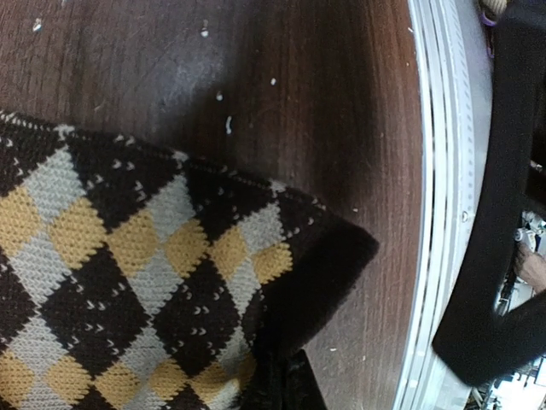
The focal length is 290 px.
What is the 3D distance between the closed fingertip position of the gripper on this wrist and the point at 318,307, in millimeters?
26

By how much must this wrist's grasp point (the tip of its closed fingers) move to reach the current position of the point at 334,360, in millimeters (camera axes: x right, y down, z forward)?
(25, 17, 31)

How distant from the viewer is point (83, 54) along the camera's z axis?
51 millimetres

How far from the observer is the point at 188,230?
6.7cm

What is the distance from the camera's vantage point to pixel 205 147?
2.97 inches

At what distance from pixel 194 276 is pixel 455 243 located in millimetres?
219

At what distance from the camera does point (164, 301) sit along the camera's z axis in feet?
0.211

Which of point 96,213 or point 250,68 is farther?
point 250,68

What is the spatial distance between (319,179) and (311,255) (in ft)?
0.101

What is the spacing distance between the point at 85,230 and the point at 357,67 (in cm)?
12.2

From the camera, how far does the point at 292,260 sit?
0.283 ft

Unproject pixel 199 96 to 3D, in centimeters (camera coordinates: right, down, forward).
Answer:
(-2.2, -3.2, 7.2)

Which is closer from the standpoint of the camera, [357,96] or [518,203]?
[518,203]

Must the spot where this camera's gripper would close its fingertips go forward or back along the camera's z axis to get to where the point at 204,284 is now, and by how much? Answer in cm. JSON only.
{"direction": "back", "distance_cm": 2.2}

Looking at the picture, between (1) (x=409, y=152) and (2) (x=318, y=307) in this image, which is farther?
(1) (x=409, y=152)

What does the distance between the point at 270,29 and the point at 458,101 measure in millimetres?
202

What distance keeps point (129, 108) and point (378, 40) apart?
5.03 inches

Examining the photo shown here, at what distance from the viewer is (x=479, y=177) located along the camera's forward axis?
0.260 metres

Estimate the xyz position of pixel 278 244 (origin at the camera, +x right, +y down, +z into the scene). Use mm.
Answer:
(-1, 9, 83)

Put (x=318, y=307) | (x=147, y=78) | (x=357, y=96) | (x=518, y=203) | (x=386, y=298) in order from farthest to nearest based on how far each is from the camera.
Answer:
1. (x=386, y=298)
2. (x=357, y=96)
3. (x=318, y=307)
4. (x=147, y=78)
5. (x=518, y=203)

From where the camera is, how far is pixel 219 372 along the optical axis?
7.6 cm

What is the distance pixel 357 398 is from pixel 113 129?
0.178 m

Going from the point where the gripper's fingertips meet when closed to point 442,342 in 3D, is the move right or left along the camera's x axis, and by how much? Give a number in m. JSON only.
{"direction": "right", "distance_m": 0.032}

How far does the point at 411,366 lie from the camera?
19.4 cm

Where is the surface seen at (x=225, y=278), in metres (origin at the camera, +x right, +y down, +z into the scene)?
(-0.015, 0.017, 0.075)

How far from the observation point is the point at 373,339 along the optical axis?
0.145m

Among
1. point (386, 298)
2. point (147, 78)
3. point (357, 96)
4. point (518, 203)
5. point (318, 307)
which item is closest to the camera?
point (518, 203)
